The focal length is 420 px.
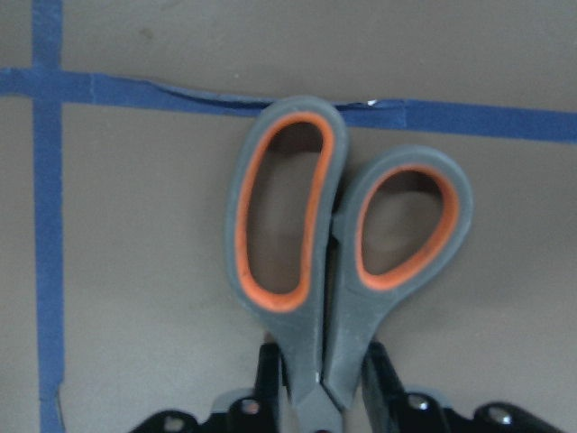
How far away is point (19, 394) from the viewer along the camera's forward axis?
15.8 cm

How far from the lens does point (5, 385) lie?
0.157 meters

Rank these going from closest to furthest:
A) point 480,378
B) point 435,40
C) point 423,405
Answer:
point 423,405 → point 435,40 → point 480,378

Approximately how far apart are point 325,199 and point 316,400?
0.071m

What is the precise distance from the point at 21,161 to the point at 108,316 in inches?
2.42

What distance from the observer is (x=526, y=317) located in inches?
5.92

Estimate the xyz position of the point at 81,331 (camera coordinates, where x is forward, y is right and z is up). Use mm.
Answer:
(153, -76, -42)

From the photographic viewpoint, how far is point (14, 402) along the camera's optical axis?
15.9cm

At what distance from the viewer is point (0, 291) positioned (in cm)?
15.1

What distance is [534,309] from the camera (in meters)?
0.150

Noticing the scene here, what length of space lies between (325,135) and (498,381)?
0.111 m

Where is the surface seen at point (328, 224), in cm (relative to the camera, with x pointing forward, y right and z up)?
(13.6, 1.3, -0.2)

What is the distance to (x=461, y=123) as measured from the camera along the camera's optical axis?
0.456ft

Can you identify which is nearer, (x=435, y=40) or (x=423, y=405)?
(x=423, y=405)

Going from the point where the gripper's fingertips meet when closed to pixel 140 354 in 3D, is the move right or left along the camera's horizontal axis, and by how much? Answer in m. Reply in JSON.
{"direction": "left", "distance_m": 0.067}

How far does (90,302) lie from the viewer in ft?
0.496

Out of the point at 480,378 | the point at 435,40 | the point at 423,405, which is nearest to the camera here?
the point at 423,405

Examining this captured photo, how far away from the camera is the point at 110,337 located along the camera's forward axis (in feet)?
0.503

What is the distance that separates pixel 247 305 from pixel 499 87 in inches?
4.33

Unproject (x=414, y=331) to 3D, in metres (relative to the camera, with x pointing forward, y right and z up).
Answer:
(0.152, 0.045, -0.041)

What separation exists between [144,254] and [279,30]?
0.291ft

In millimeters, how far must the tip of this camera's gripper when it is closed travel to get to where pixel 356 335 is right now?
27

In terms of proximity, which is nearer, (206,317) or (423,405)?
(423,405)

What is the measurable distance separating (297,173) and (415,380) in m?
0.088

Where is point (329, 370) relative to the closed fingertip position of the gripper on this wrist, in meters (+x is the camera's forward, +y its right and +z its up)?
(-0.016, 0.002, 0.005)

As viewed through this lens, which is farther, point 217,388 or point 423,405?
point 217,388
